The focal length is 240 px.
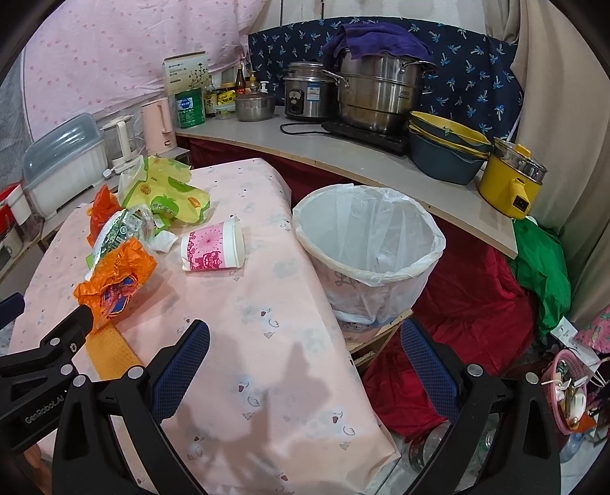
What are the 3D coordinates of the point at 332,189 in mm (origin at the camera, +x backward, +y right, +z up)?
(-454, 50, 132)

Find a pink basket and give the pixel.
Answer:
[568, 392]

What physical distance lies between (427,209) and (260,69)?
1.320 metres

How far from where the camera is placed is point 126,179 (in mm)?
300

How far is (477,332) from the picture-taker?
0.563 meters

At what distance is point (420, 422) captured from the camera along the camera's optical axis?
1.967 ft

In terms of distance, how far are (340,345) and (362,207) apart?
0.324 meters

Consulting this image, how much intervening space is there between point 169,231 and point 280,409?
337 mm

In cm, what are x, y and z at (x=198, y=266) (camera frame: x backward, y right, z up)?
(-29.2, -14.3, -1.4)

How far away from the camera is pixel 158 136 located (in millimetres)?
750

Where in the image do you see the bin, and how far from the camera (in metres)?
(366, 244), 0.530 metres

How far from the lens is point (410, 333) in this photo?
0.097m

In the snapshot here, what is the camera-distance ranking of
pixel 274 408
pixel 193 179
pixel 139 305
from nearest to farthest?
pixel 274 408, pixel 139 305, pixel 193 179

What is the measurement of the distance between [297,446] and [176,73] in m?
1.224

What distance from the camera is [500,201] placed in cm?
42.2

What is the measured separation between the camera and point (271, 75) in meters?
1.076

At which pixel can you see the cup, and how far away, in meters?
(213,248), 0.291 meters

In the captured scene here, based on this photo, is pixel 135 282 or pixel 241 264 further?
pixel 241 264

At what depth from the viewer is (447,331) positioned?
651mm

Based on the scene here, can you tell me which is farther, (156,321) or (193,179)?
(193,179)
